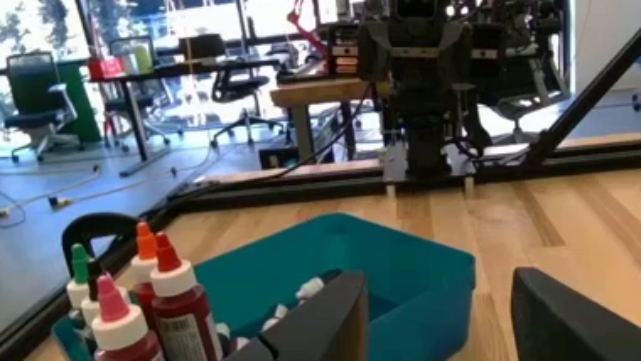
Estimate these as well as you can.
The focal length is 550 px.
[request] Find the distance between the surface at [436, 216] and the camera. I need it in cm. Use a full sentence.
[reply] The estimated depth of the surface at [436, 216] from the camera is 64.8 cm.
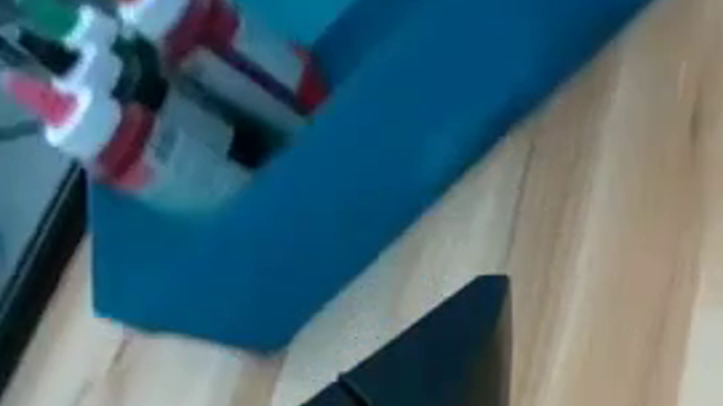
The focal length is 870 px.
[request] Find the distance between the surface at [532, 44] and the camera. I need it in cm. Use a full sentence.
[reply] The estimated depth of the surface at [532, 44] from the camera is 29.9 cm.
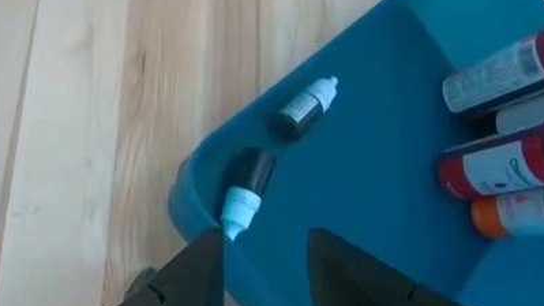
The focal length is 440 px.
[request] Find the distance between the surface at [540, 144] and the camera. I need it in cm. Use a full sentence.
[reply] The estimated depth of the surface at [540, 144] from the camera is 24.5 cm.
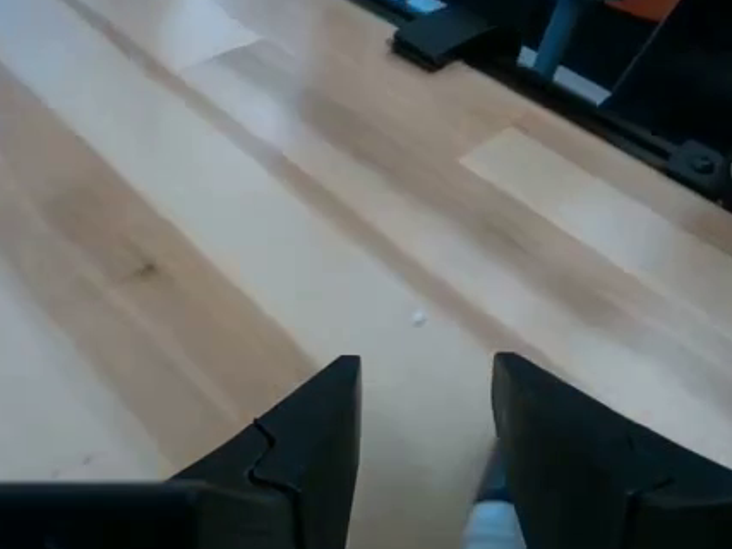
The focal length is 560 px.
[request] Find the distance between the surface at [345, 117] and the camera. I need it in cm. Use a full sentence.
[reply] The estimated depth of the surface at [345, 117] from the camera is 19.7 cm.
